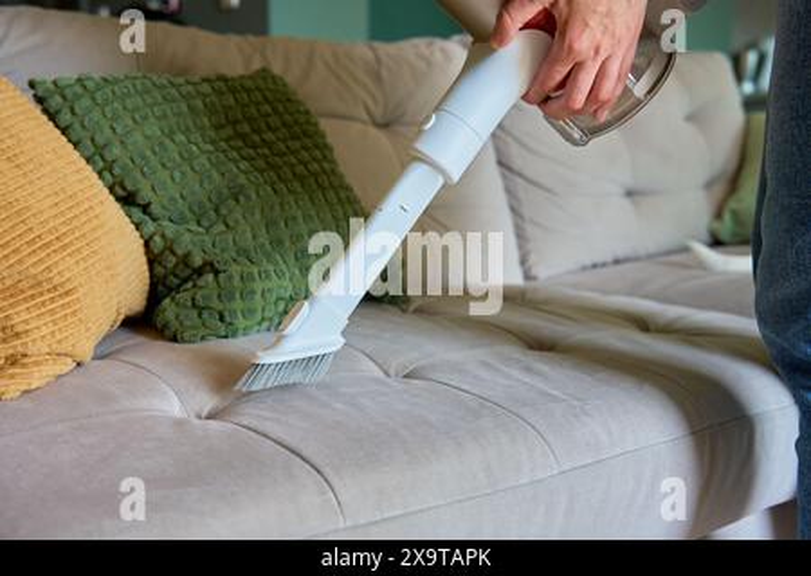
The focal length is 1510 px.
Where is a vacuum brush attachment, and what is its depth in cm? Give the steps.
Location: (404, 207)
Opposite edges: (249, 391), (534, 31)
Span in the image = √((534 − 249)² + (391 − 31)²) = 459 px
Real span ≈ 52.5 cm
Depth = focal length × real span / span in the image = 1510 × 52.5 / 459 = 172.7 cm
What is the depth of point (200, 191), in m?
1.967
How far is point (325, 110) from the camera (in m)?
2.342
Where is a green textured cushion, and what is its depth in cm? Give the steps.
Location: (211, 189)
Opposite edges: (107, 78), (305, 294)
Span in the image = √((305 − 107)² + (294 − 78)²) = 293 px
Real span ≈ 38.2 cm
Depth = focal length × real span / span in the image = 1510 × 38.2 / 293 = 196.9 cm
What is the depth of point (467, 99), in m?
1.727
